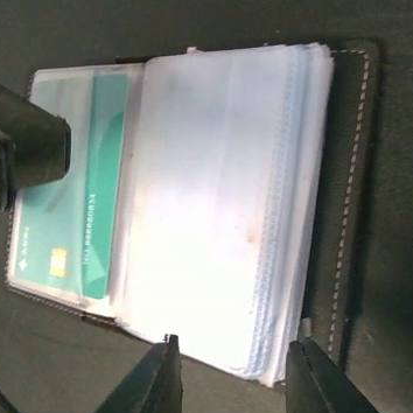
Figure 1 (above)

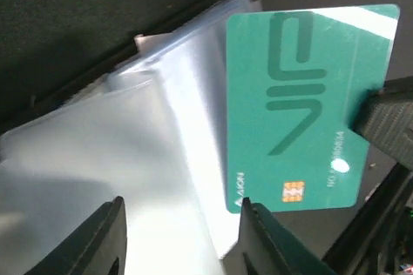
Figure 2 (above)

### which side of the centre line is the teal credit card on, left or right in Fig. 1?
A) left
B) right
A) left

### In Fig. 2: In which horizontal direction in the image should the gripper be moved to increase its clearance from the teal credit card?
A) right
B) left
B) left

